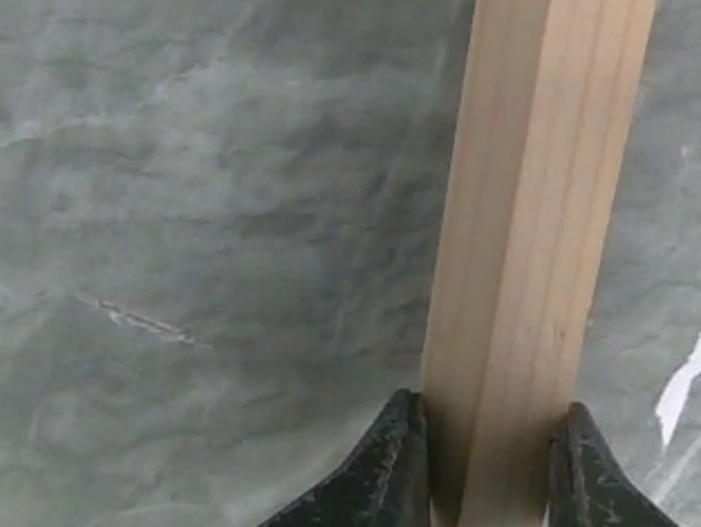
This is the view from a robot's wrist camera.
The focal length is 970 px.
(1) What is the depth value of point (x=211, y=467)? (in millimetres) Just the number.
Solution: 165
(2) Estimate how far from the lens point (x=23, y=122) is. (in millimetres) Just the number.
Solution: 135
(3) How far into the scene is point (x=648, y=3), counting from the camera? (in millimetres) Just the number.
Solution: 113
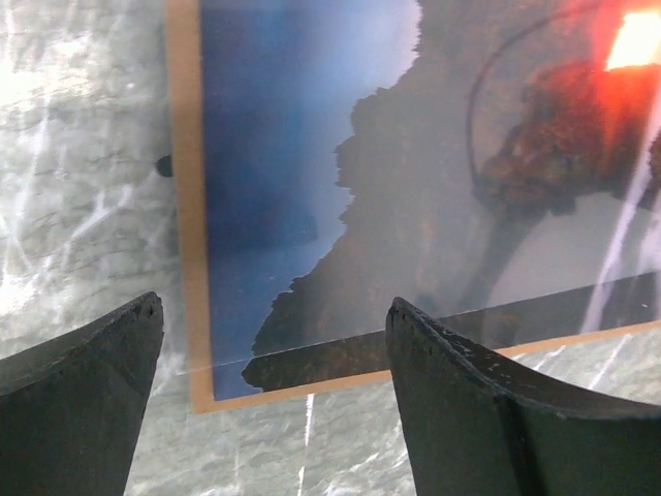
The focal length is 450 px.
(4) What is the depth value of point (x=4, y=163)? (in millimetres) Just the number.
Solution: 129
(5) Estimate how far from the lens point (x=628, y=163) is. (in millimetres) Just the number.
Solution: 223
(6) How far into the scene is point (x=421, y=436), counting from the camera? (in millimetres) Just the number.
Solution: 109
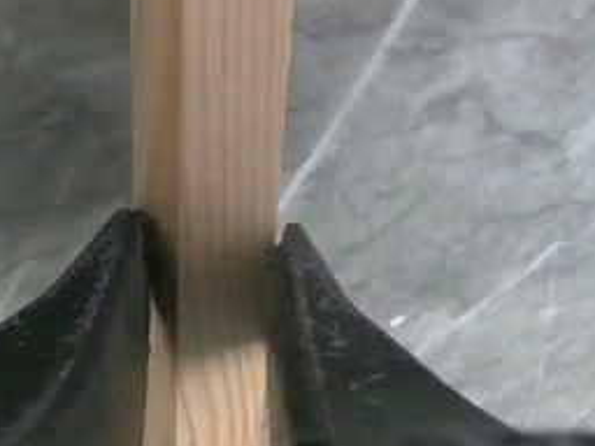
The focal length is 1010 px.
(7) What is the depth value of point (x=331, y=38)? (in millimetres) Just the number.
Solution: 167
(8) Estimate how far from the lens point (x=410, y=29) is. (in millimetres) Just the number.
Solution: 176
(9) How far into the scene is point (x=533, y=135), counting from the camera? (in millimetres) Just the number.
Solution: 212
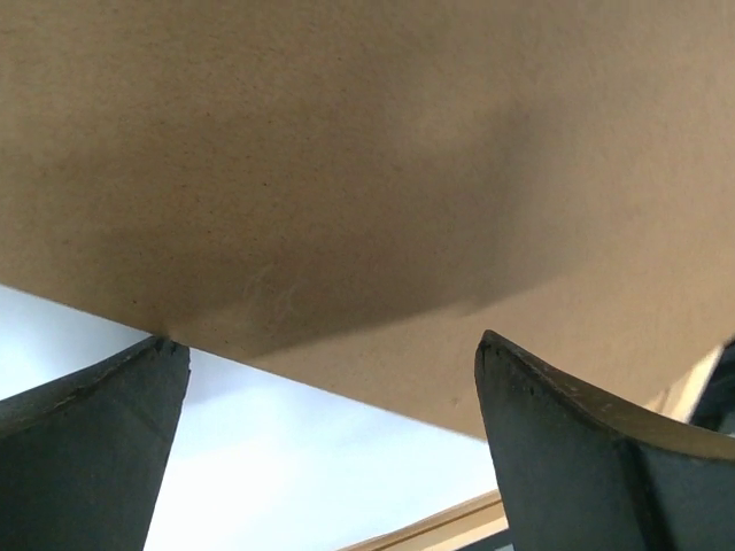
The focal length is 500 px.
(10) What is the depth value of point (x=120, y=24)? (in millimetres) Just the number.
Solution: 102
(11) Estimate how far from the lens point (x=393, y=248) is. (in millimetres) Just the number.
Solution: 150
(12) How far into the scene is point (x=175, y=336), counting from the camera? (in millimetres) Just the number.
Solution: 139
